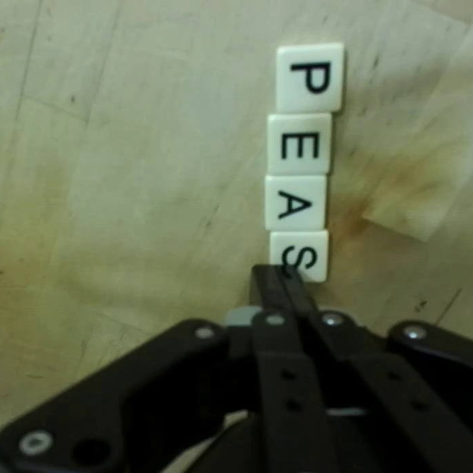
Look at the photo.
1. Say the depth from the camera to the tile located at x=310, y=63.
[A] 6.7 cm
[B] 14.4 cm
[B] 14.4 cm
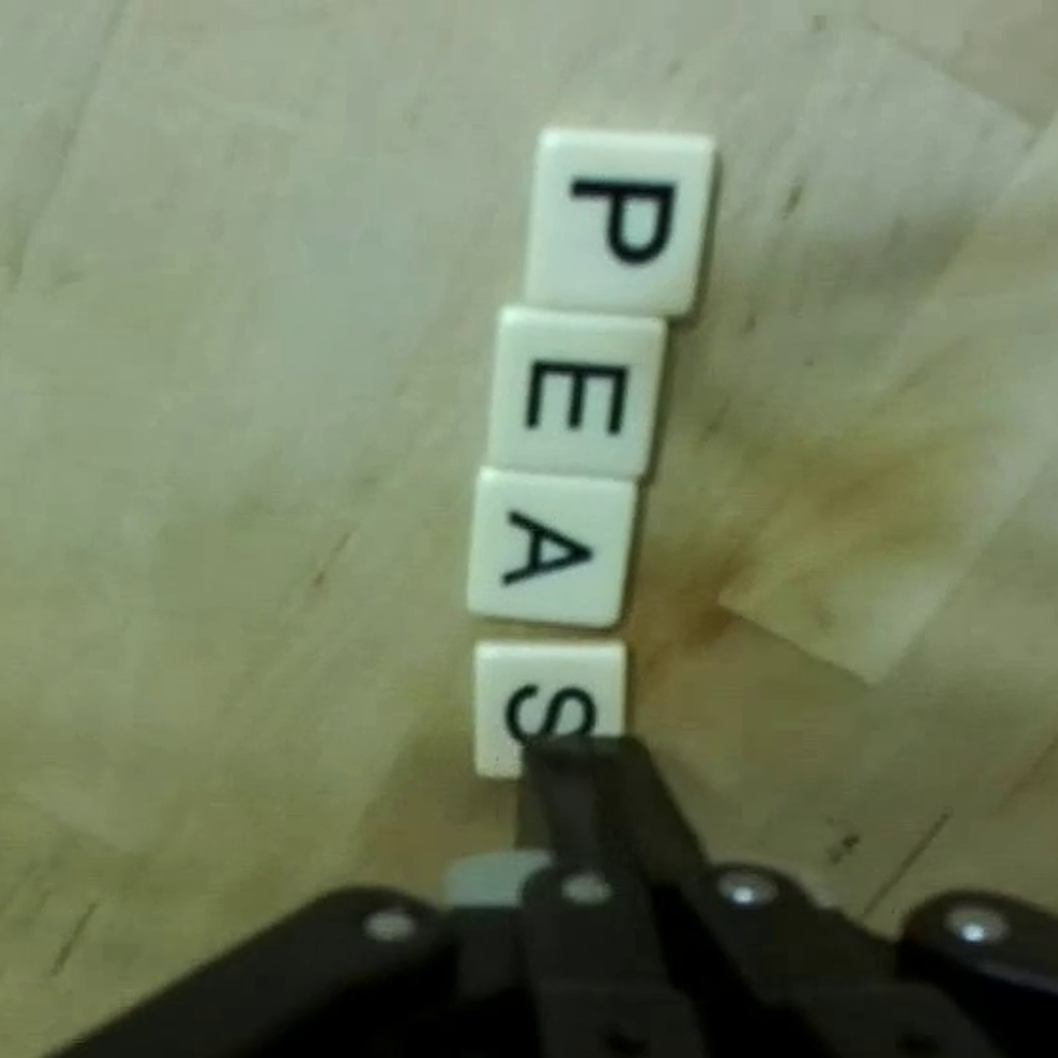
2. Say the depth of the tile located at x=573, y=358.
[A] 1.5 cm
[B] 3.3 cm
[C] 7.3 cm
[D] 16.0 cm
[D] 16.0 cm
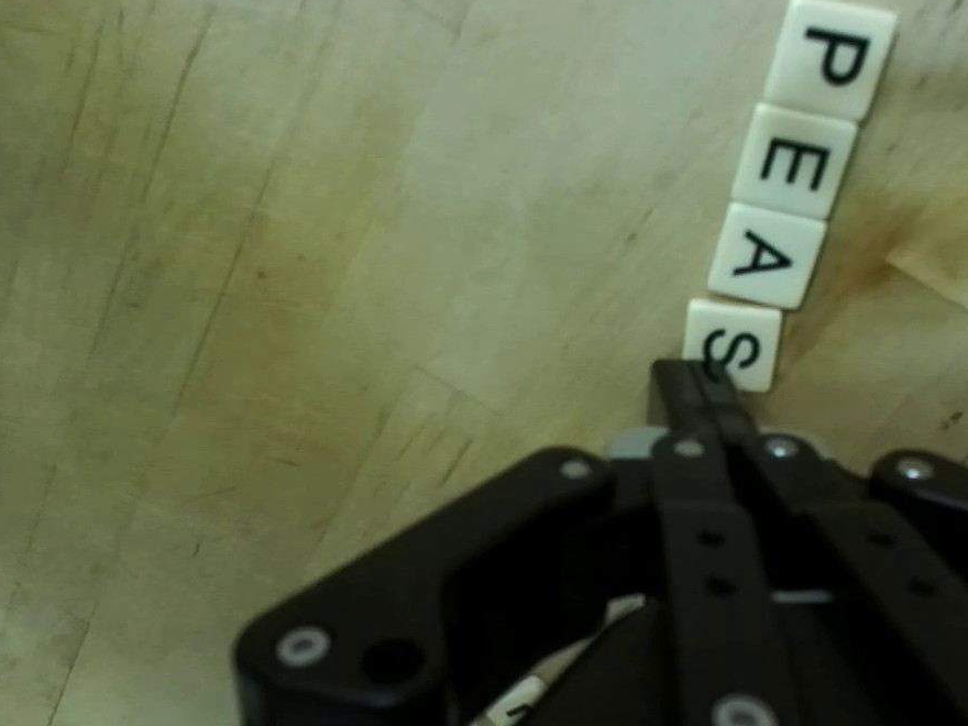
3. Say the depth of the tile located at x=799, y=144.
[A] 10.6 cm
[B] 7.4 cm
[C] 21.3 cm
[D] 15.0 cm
[D] 15.0 cm
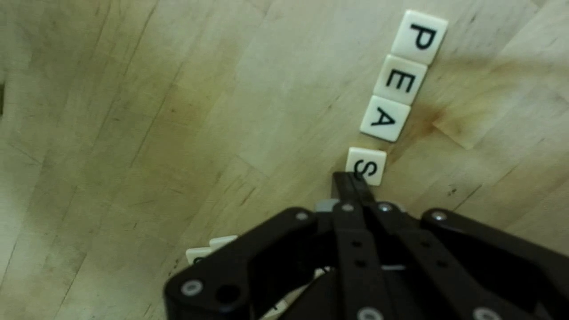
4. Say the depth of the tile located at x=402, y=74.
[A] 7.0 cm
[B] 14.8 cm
[B] 14.8 cm
